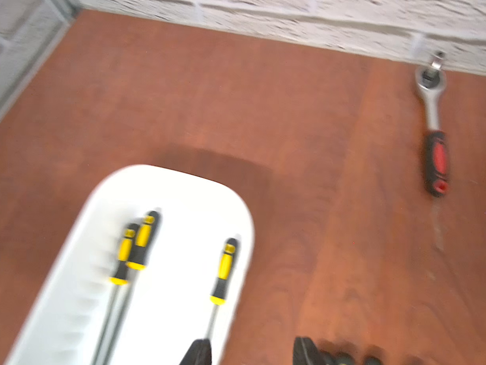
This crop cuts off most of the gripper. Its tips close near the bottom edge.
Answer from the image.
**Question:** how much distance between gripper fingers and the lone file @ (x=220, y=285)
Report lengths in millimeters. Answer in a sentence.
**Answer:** The distance separating the lone file @ (x=220, y=285) from the fingertips is 170 mm.

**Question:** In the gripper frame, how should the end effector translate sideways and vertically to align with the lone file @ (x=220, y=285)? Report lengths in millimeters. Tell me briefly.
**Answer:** It's 38 mm to the left and 92 mm down.

